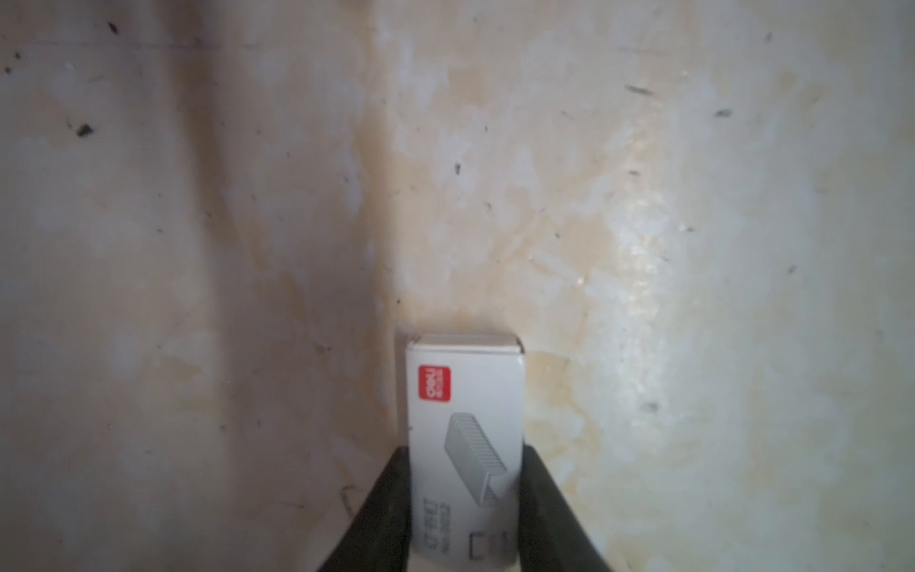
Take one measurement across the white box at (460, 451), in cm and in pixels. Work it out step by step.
Physical size ≈ 2.9 cm
Opposite edges: (409, 451), (522, 451)
Size in pixels = 522 - 409 = 113 px
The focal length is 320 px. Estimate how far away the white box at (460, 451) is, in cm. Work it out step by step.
Depth = focal length × physical size / size in pixels = 320 × 2.9 / 113 = 8.2 cm
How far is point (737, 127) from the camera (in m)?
0.083
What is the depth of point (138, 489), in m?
0.111
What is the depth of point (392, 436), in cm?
10.1
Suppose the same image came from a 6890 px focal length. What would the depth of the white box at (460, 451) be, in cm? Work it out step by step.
Depth = focal length × physical size / size in pixels = 6890 × 2.9 / 113 = 176.8 cm
